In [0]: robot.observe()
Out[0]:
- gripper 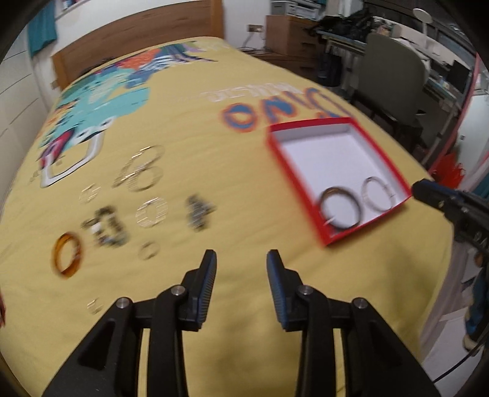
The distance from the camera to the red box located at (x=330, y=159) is 305 millimetres.
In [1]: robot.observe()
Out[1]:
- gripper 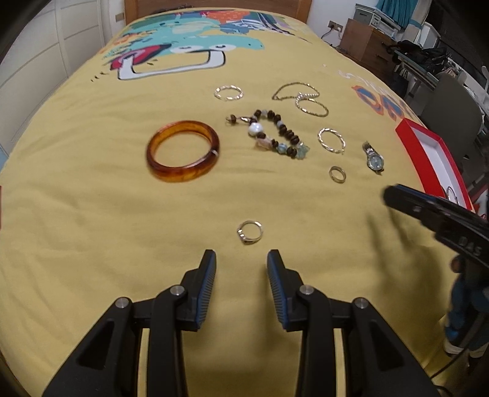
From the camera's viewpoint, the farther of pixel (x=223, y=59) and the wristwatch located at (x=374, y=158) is pixel (x=223, y=59).
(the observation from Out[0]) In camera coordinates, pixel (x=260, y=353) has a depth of 149 millimetres.
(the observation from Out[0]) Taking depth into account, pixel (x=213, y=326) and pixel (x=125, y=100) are 696 millimetres apart.
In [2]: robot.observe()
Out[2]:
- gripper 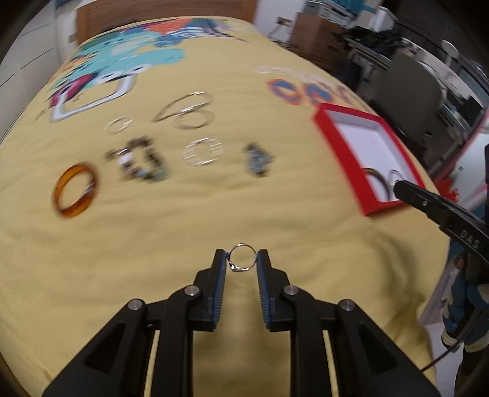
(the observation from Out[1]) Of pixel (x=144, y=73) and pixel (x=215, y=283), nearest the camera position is pixel (x=215, y=283).
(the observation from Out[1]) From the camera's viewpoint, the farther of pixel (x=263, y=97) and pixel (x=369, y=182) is pixel (x=263, y=97).
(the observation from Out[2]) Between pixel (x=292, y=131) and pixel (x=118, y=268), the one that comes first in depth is pixel (x=118, y=268).
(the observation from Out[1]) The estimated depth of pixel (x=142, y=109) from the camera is 207 millimetres.
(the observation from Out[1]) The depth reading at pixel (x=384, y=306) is 121 millimetres.
